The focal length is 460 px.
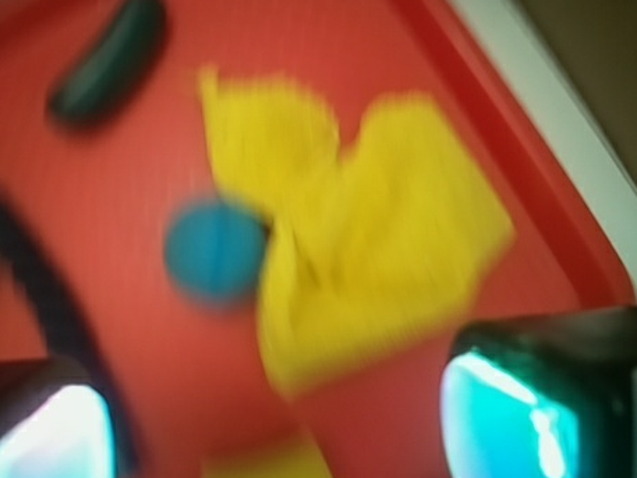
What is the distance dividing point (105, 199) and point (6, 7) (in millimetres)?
94

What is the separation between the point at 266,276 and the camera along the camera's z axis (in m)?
0.17

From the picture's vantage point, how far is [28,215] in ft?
0.61

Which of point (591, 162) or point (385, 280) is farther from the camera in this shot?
point (591, 162)

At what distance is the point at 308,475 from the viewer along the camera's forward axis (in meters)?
0.18

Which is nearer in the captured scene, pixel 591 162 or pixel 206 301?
pixel 206 301

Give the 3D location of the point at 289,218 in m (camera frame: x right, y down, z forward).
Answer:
(-0.011, -0.008, 0.175)

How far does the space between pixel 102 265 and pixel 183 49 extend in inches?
4.00

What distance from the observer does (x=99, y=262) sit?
0.19 meters

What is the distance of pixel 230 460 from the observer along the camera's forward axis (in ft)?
0.62

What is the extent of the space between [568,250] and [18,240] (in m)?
0.23

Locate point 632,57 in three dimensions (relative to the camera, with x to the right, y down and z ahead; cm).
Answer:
(13.3, -7.6, 19.0)

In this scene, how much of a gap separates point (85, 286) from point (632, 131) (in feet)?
0.83

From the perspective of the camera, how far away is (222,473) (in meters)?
0.18

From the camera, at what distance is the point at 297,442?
0.19 m

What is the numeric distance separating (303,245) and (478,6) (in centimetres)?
15.0

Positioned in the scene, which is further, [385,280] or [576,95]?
[576,95]

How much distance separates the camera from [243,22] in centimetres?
20.2

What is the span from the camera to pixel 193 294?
6.71 inches

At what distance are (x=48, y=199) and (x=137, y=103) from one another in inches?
2.24

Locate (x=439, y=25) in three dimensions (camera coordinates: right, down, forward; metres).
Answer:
(0.052, -0.091, 0.194)
